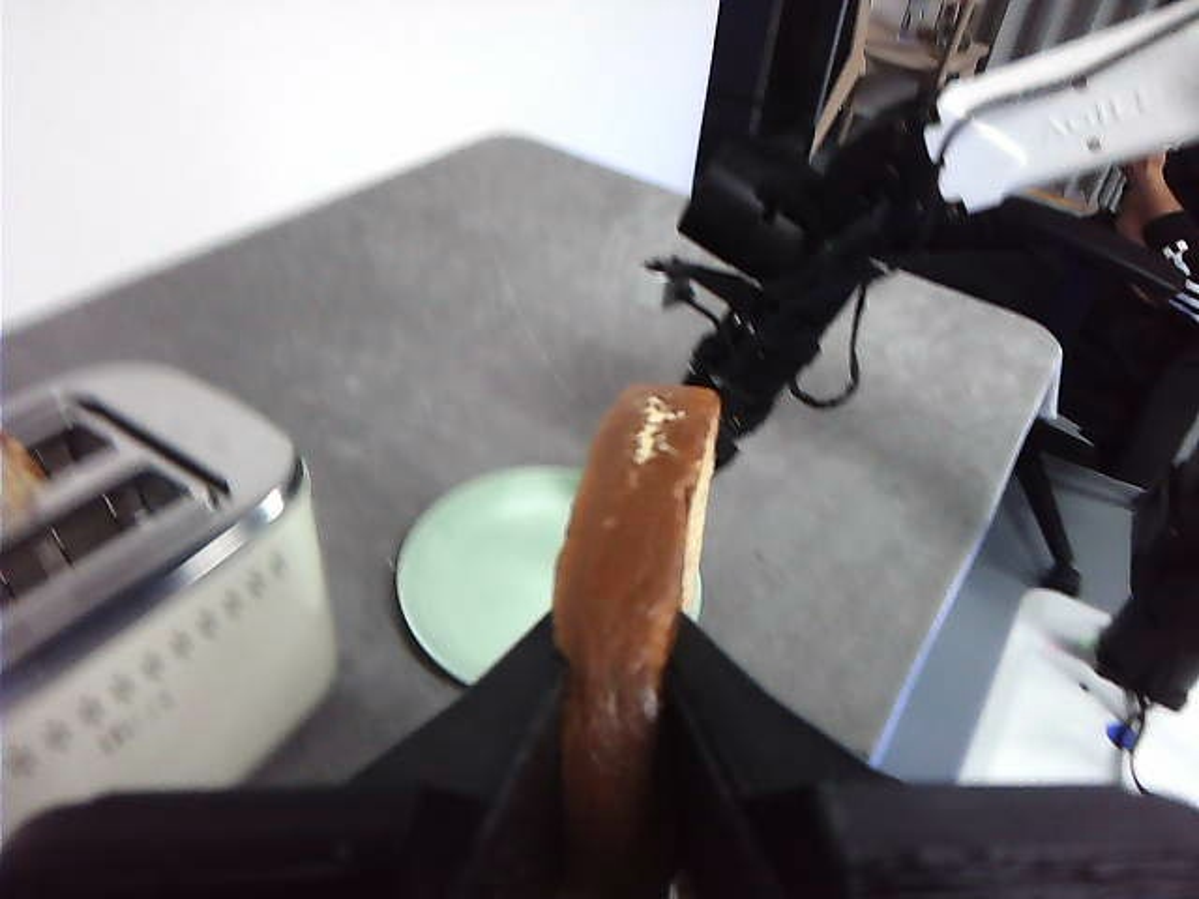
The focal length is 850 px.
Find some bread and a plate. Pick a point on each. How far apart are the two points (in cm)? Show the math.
Bread: pixel (634, 534), depth ~ 10.5 cm
Plate: pixel (476, 557), depth ~ 58.9 cm
Difference in the image plane ~ 11.6 cm
Depth difference = 58.9 - 10.5 = 48.4 cm
Straight-line distance = sqrt(difference in the image plane**2 + depth difference**2) = sqrt(11.6**2 + 48.4**2) = 49.8 cm
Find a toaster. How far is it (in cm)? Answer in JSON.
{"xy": [169, 645], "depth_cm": 35.1}
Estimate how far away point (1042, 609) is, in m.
0.61
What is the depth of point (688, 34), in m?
1.56
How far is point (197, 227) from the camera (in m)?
0.87
